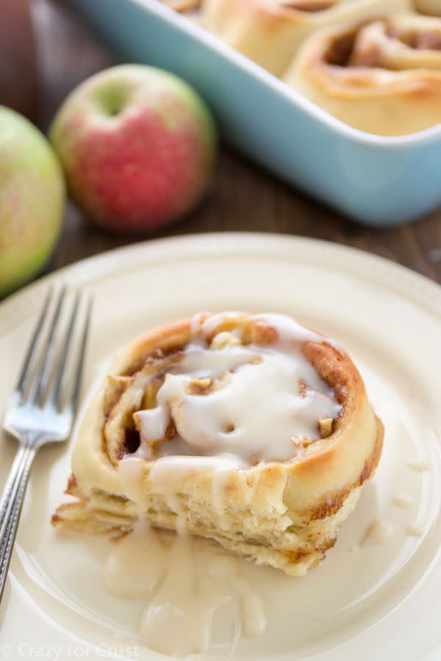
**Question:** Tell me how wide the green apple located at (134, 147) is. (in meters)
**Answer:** My estimate is 0.065 m.

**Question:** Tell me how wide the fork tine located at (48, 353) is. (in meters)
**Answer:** My estimate is 0.004 m.

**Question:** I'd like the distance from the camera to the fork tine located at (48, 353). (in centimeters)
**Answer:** It's about 40.7 cm away.

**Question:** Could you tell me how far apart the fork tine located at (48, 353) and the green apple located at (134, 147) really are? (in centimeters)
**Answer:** Around 10.1 cm.

